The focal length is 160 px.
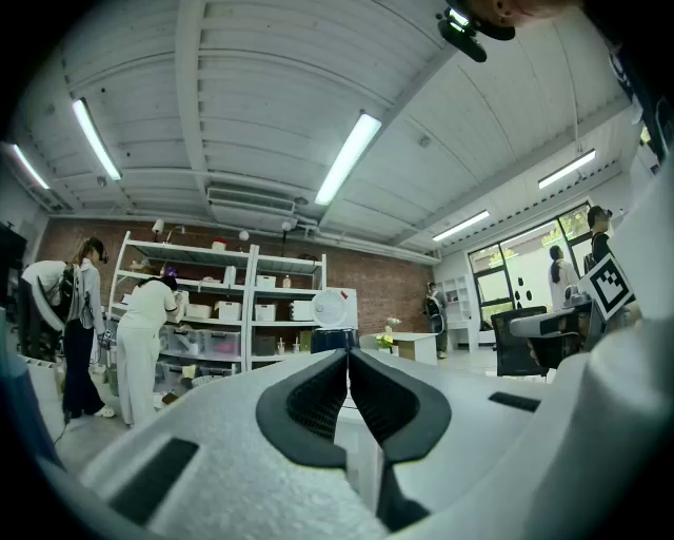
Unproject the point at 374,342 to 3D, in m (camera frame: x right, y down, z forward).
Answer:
(0.491, 1.132, 2.338)

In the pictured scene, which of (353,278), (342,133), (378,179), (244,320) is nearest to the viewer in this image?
(342,133)

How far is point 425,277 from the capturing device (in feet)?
14.178

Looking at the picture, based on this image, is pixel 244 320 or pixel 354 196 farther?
pixel 354 196

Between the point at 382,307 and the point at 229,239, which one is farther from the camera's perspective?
the point at 382,307

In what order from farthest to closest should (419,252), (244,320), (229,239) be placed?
(419,252), (229,239), (244,320)

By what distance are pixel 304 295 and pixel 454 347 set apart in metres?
3.983

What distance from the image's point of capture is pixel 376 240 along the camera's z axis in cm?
378.7

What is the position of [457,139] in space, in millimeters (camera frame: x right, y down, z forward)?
(1337, -1518, 1302)

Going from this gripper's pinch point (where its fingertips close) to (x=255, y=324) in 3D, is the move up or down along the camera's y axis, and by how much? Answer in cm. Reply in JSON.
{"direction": "down", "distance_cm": 58.2}

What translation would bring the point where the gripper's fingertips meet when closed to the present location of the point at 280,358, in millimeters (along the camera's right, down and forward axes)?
(-741, 989, 1562)

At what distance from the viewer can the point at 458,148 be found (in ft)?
4.612

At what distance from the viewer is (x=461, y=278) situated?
3627 mm

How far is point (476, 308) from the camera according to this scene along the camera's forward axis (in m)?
3.347

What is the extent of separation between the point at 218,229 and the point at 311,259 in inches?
68.87

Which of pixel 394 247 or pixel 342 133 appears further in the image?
pixel 394 247

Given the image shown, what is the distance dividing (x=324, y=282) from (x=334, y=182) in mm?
1275

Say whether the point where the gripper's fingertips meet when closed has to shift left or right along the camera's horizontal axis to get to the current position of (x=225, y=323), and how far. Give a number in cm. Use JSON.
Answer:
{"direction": "left", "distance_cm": 133.2}

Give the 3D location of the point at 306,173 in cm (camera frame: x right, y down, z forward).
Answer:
(-47.1, -126.7, 188.6)

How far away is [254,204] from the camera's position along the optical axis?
6.476 feet

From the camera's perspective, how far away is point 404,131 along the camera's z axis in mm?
1326

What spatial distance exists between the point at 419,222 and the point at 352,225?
1410mm

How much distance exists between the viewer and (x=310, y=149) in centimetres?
154.7

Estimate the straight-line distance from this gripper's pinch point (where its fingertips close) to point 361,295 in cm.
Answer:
314.0

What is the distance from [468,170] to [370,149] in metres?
1.539

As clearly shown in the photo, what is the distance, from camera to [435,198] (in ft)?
7.734

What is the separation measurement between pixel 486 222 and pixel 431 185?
7.112ft
